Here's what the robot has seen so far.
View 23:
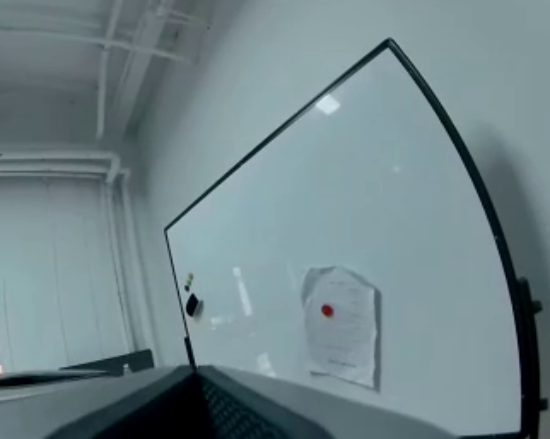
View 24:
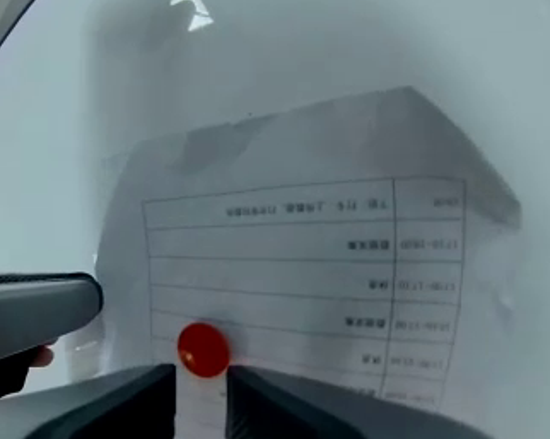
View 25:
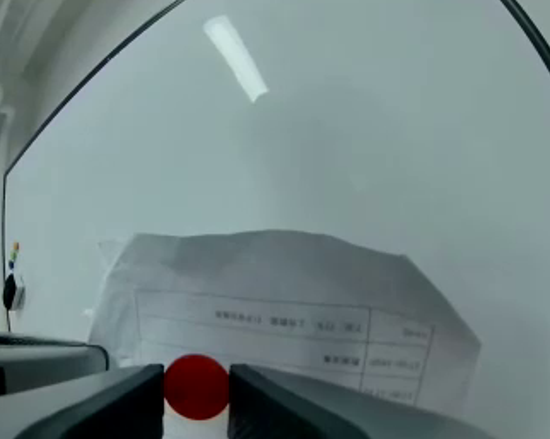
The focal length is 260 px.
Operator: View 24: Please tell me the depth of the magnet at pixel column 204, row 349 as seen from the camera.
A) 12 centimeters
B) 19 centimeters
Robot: A) 12 centimeters
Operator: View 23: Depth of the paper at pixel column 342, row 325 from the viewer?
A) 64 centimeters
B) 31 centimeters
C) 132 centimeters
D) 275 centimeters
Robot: A) 64 centimeters
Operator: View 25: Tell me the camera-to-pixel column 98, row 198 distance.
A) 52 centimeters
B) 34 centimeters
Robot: B) 34 centimeters
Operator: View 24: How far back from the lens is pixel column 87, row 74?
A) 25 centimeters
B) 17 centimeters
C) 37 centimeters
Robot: B) 17 centimeters
